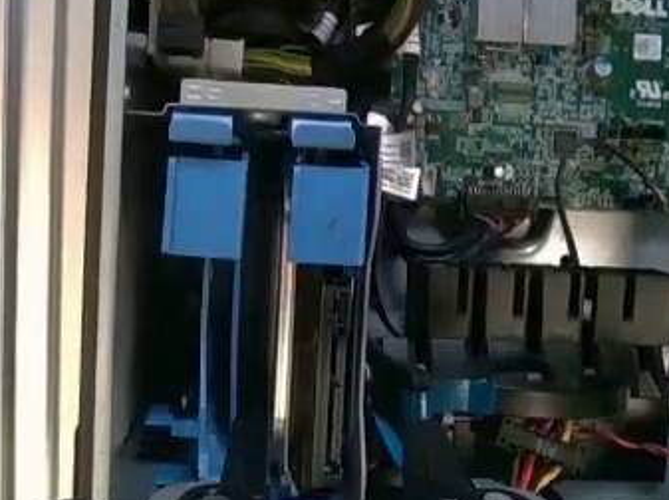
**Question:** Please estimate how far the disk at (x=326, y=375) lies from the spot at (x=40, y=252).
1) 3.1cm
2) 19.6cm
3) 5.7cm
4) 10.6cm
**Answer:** 2) 19.6cm

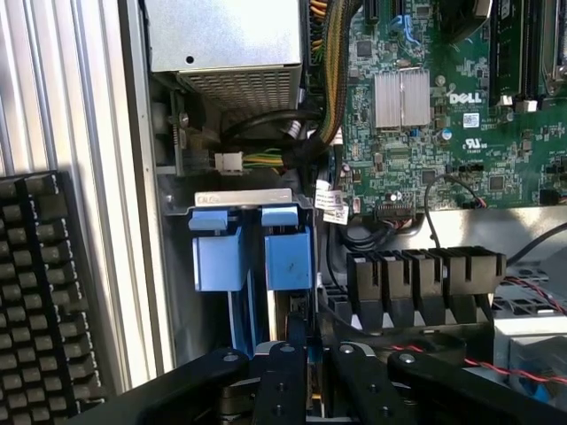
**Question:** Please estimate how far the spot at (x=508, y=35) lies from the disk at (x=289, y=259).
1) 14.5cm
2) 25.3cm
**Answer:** 2) 25.3cm

